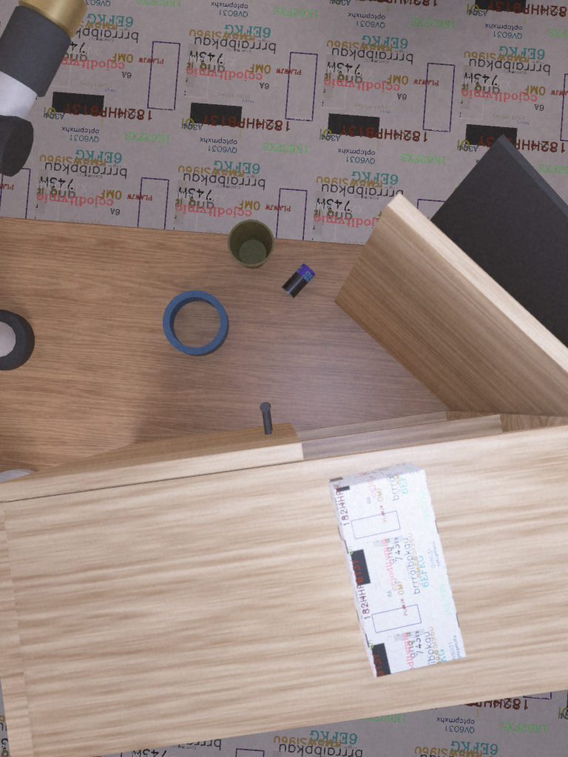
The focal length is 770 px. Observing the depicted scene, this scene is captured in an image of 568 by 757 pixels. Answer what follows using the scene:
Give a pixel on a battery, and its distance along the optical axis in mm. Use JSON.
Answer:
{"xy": [298, 280], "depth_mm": 1178}

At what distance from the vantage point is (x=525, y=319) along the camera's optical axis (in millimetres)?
606

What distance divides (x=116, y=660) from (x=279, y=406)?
639mm

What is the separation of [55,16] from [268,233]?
404mm

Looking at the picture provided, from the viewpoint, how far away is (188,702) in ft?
1.952

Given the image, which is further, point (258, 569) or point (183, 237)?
point (183, 237)

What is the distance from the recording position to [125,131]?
80.98 inches

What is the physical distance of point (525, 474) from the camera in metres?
0.602

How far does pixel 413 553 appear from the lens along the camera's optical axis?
0.530 metres

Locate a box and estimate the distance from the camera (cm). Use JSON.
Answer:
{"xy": [396, 568], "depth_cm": 53.0}

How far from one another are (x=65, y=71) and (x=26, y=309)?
1133 mm

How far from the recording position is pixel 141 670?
23.44 inches

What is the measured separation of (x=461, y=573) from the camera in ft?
1.967

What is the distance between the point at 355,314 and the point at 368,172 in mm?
1028

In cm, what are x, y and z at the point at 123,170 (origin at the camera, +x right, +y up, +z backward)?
(-42.8, 55.5, -205.4)

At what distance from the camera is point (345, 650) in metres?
0.597

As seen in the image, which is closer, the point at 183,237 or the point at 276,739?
the point at 183,237

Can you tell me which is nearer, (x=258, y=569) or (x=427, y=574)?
(x=427, y=574)

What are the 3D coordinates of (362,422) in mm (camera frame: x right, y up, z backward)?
(120, -68, -1183)
